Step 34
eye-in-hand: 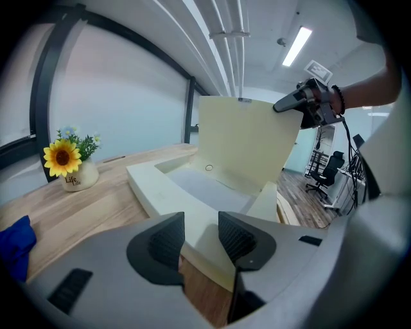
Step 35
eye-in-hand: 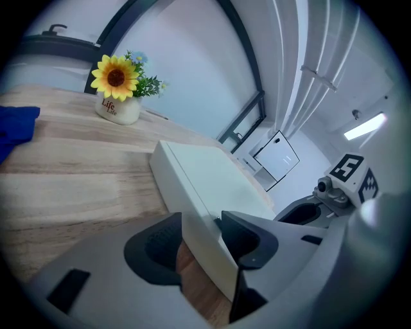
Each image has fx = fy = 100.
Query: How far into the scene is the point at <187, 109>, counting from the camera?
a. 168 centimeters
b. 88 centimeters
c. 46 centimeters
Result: b
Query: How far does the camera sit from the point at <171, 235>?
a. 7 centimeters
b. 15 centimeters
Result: a
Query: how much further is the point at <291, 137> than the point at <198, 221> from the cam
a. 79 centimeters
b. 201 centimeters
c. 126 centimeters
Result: b
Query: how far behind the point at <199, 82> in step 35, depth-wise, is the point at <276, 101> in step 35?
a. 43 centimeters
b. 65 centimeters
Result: a
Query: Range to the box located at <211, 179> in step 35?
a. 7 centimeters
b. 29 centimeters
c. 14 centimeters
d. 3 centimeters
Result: c
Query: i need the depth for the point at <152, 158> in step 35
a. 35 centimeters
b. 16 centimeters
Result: b
